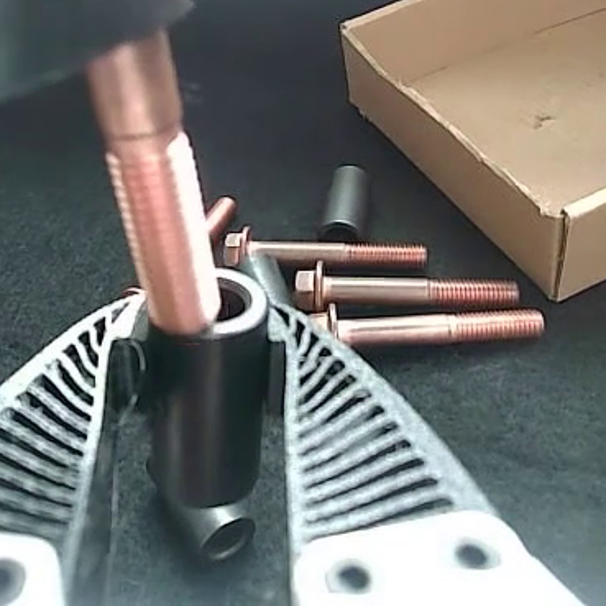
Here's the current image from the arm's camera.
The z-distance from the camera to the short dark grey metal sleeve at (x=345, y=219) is 28.7cm.
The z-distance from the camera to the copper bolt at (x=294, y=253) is 27.7cm.
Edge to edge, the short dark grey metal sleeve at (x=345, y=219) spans 1.7cm.
